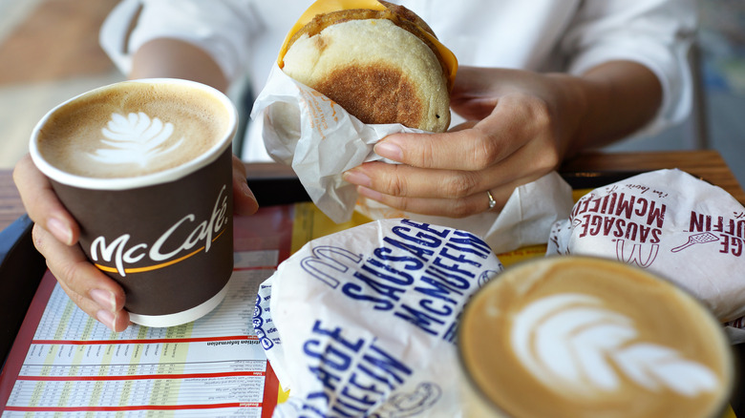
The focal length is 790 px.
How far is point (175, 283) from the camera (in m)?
0.351
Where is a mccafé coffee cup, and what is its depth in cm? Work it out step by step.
Position in the image: (148, 190)
Edges: (112, 85), (192, 320)
Apparent size = √((192 - 112)² + (320 - 85)²) = 248 px
Physical size ≈ 10.6 cm
Depth = focal length · physical size / apparent size = 790 · 10.6 / 248 = 33.8 cm
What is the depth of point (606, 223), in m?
0.371
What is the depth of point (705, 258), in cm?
35.3
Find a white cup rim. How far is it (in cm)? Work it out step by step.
Position in the image: (143, 177)
Edges: (36, 166), (237, 124)
Apparent size = √((237 - 36)² + (166 - 124)²) = 205 px
Physical size ≈ 8.1 cm
Depth = focal length · physical size / apparent size = 790 · 8.1 / 205 = 31.2 cm
